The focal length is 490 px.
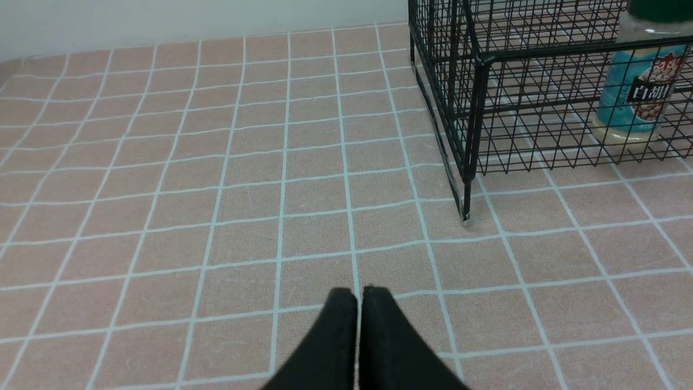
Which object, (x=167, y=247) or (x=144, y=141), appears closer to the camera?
(x=167, y=247)

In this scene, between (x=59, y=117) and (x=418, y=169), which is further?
(x=59, y=117)

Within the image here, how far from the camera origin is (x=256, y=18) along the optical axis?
1.776 feet

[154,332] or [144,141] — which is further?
[144,141]

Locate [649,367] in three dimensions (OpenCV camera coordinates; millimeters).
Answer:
(150, 83, 245)

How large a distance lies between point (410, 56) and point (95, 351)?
0.376 metres

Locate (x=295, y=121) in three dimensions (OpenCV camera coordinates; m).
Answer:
(-0.047, -0.070, 0.430)

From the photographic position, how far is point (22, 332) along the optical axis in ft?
0.924

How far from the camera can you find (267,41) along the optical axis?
545 millimetres

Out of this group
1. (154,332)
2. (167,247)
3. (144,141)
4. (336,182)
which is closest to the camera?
(154,332)

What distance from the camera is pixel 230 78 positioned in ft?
1.612

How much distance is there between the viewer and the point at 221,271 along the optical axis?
308 mm

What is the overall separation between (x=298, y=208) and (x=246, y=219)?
0.036m

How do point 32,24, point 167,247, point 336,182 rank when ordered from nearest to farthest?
point 167,247 < point 336,182 < point 32,24

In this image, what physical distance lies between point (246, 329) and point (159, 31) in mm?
398

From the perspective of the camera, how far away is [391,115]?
1.400ft

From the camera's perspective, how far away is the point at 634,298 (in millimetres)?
275

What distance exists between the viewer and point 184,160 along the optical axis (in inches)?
15.59

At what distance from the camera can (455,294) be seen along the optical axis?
0.284 meters

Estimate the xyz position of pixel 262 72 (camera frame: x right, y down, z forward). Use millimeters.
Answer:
(-88, -130, 497)

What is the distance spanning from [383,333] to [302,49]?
47.9 centimetres

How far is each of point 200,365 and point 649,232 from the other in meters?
0.281

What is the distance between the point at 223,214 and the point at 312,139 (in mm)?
104
